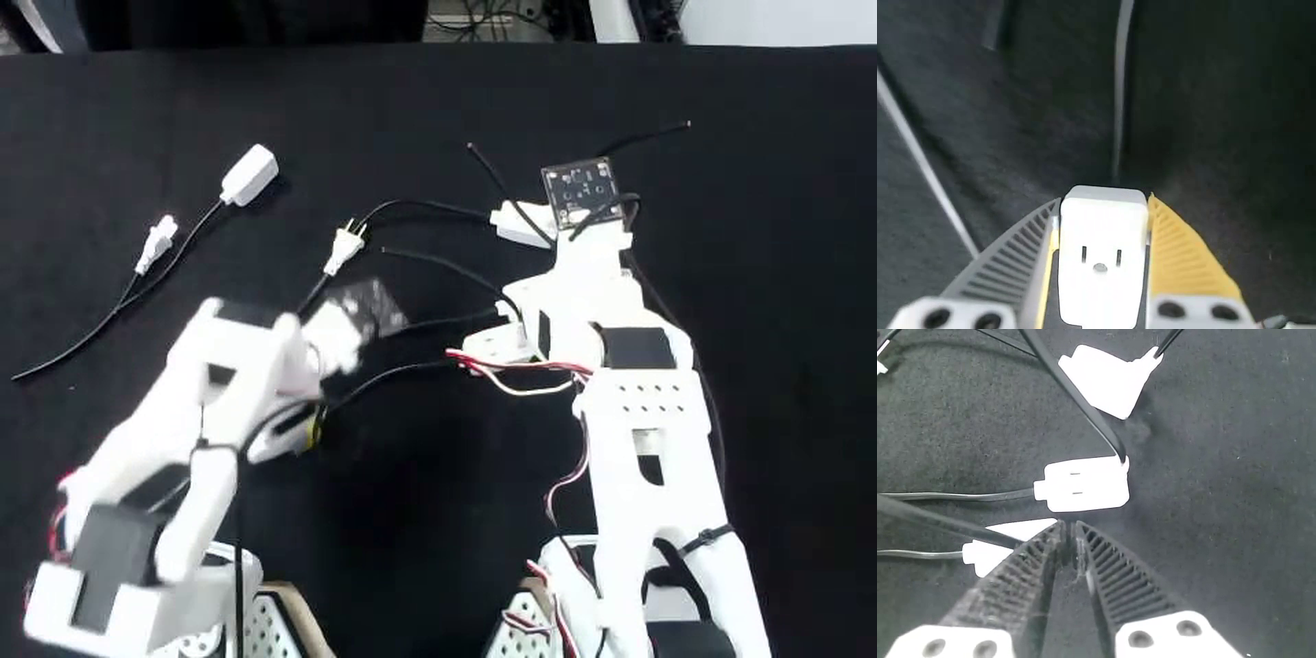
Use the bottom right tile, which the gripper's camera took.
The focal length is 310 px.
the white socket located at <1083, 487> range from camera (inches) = 7.1
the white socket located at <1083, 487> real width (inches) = 1.2
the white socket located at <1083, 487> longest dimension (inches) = 2.2
